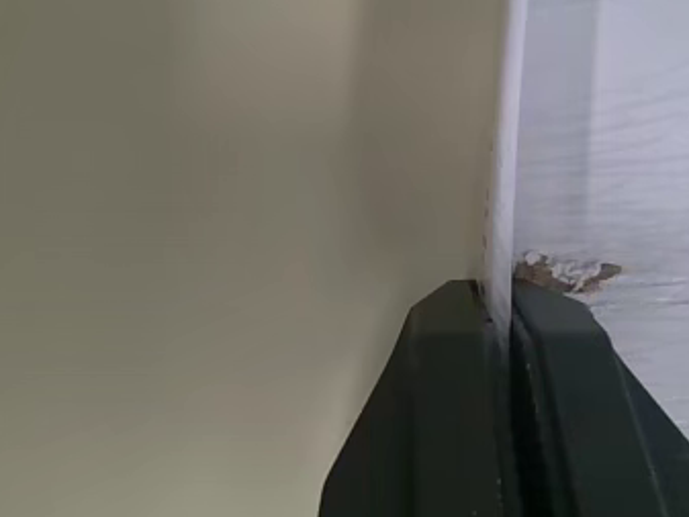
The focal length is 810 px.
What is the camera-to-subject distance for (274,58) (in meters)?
0.11

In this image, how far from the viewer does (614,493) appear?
6.1 centimetres

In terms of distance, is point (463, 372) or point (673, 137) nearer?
point (463, 372)

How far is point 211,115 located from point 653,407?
0.235ft

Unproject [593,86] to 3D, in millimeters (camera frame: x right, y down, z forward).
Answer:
(33, -23, 105)

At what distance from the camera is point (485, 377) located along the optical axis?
2.81 inches

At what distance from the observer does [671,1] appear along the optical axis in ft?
0.34

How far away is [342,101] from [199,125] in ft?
0.07

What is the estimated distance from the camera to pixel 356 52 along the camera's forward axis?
0.363 feet

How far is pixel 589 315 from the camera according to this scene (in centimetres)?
7.9

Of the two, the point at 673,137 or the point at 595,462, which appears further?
the point at 673,137

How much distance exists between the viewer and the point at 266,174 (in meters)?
0.11

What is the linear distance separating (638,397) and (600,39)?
55mm

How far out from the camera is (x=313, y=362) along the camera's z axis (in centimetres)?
11.1

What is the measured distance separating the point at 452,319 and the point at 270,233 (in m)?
0.04

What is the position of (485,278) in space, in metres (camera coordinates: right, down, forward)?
(0.016, 0.002, 0.091)

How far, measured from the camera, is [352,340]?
11.1cm

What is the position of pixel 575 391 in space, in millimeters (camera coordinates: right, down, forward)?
(20, 12, 69)
